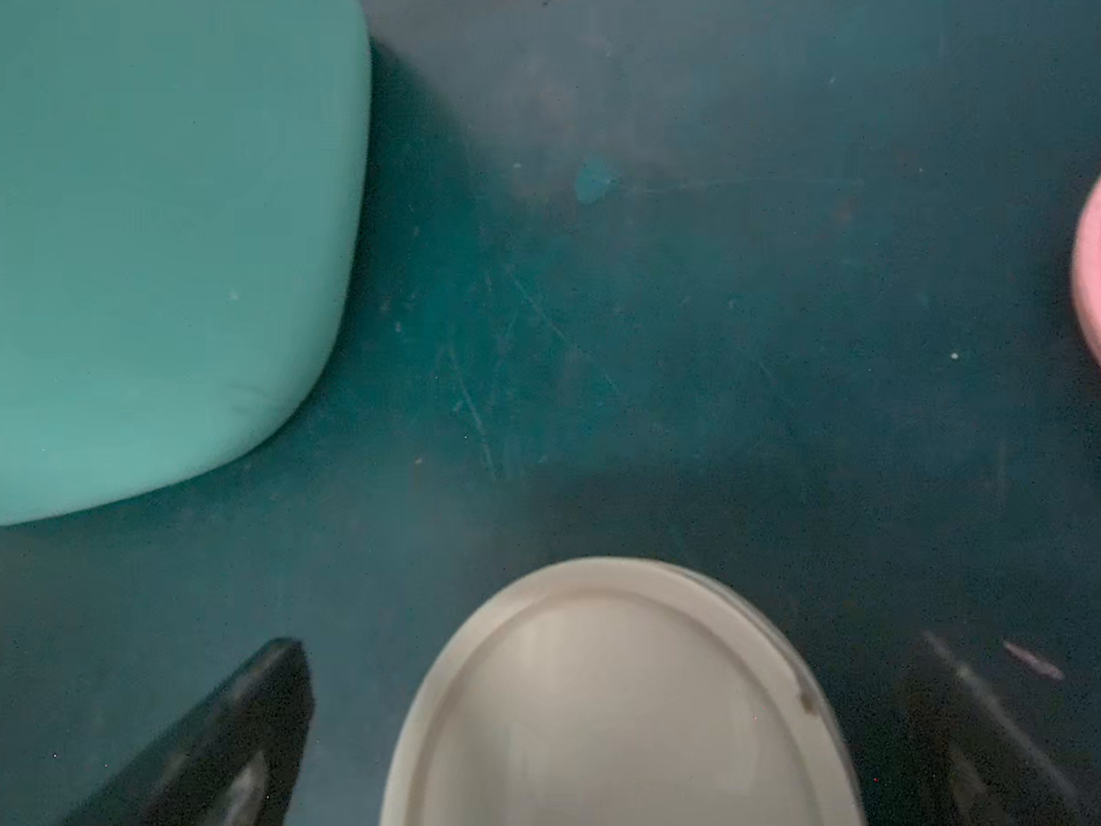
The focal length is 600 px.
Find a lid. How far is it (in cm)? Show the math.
Location: (622, 736)
Edge pixels: (407, 719), (832, 719)
Apparent size = 832 − 407 = 425 px
Actual size ≈ 7.5 cm
Depth = focal length × actual size / apparent size = 600 × 7.5 / 425 = 10.6 cm
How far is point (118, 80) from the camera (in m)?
0.117
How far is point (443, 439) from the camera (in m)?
0.153
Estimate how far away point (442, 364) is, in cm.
16.2
